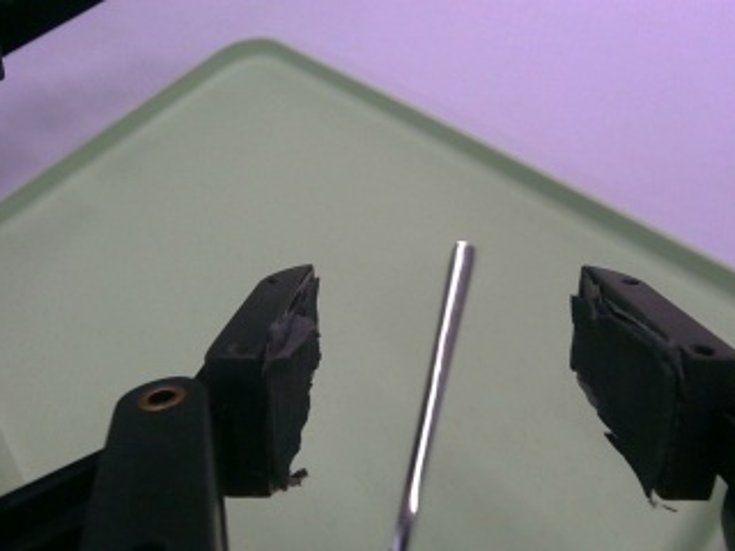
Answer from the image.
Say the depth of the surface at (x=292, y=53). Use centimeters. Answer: Around 33.9 cm.
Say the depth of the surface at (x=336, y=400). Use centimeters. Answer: Around 21.4 cm.
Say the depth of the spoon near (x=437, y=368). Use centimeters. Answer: Around 21.0 cm.
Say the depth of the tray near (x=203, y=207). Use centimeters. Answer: Around 29.3 cm.
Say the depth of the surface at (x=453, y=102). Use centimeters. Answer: Around 29.5 cm.
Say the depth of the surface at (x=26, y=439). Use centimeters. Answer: Around 23.8 cm.
